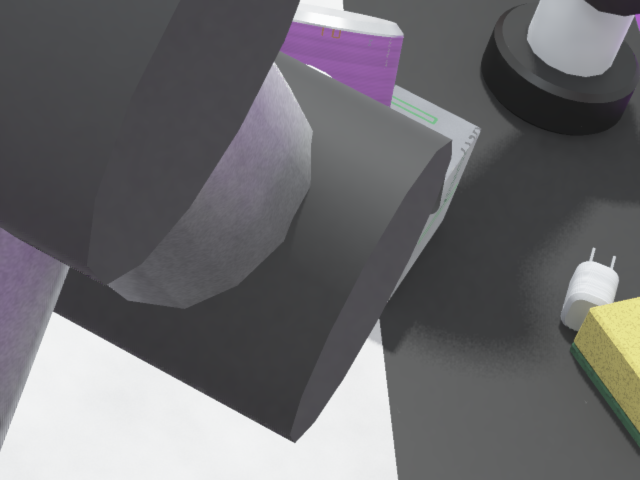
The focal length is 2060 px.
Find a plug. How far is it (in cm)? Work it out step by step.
Position in the image: (588, 291)
Edges: (576, 330), (602, 265)
Size in the image = sqrt((602 - 576)^2 + (330 - 265)^2) = 70 px
Real size: about 4.0 cm
Depth = focal length * real size / size in the image = 2060 * 4.0 / 70 = 117.7 cm
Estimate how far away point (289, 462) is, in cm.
104.2
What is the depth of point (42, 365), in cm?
104.5
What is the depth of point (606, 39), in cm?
127.2
